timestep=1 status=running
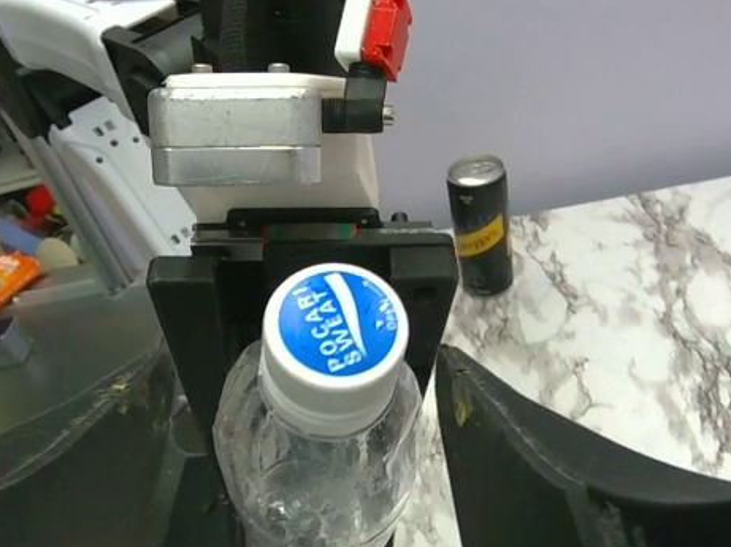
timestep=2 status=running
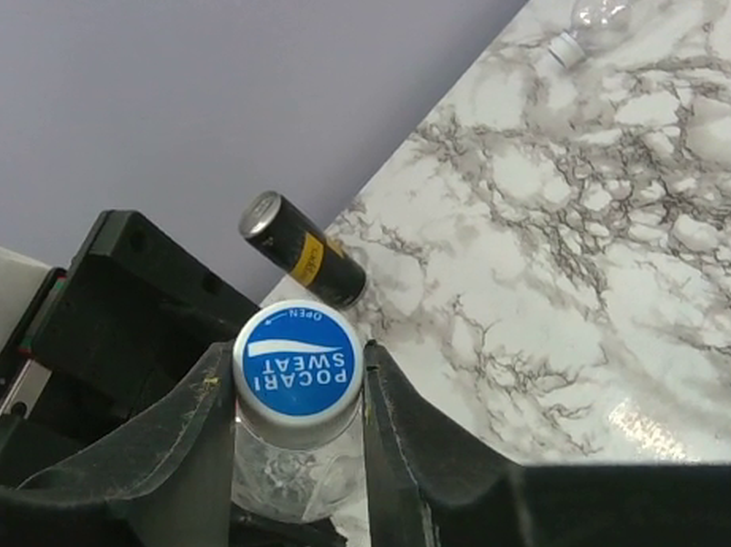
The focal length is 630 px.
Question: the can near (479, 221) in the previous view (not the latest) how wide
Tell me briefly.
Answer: About 51 mm.

